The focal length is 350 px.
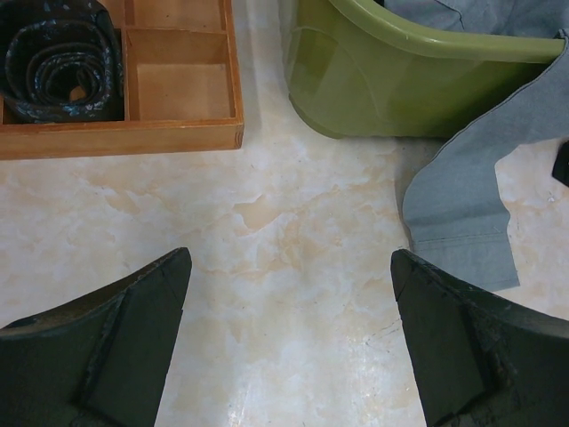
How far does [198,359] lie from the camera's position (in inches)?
10.88

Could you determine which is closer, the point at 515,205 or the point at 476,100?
the point at 476,100

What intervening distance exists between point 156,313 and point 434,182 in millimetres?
307

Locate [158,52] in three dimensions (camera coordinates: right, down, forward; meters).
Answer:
(-0.116, -0.144, 0.307)

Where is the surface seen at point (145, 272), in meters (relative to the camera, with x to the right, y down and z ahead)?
(-0.047, 0.019, 0.114)

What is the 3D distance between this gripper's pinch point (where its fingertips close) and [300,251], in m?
0.163

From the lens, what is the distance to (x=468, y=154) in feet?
1.044

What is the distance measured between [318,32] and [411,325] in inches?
7.32

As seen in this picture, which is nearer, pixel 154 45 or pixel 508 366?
pixel 508 366

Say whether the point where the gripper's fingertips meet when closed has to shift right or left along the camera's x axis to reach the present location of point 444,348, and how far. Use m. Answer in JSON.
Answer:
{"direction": "right", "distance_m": 0.043}

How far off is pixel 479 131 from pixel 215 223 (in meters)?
0.223

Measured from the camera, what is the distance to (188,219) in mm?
299

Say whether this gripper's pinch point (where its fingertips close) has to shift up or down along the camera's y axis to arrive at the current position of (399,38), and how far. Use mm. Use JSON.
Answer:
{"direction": "up", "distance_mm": 109}

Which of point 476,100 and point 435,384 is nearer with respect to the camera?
point 435,384

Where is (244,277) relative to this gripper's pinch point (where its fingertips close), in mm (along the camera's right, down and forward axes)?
(-39, 35, 148)

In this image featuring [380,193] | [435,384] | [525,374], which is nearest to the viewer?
[525,374]

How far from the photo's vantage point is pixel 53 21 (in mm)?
252

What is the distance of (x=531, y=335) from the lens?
0.205 feet

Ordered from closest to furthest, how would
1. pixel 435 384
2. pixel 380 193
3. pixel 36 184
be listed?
pixel 435 384 → pixel 36 184 → pixel 380 193

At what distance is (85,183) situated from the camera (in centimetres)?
29.0

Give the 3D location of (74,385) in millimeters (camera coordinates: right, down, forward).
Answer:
(-45, 35, 71)

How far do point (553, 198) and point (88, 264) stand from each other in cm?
46.8

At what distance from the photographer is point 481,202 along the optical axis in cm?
35.4

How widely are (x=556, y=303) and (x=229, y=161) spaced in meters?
0.357

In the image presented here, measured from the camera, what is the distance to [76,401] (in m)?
0.073

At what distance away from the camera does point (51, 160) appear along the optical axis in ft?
0.946

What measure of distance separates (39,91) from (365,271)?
0.996 feet
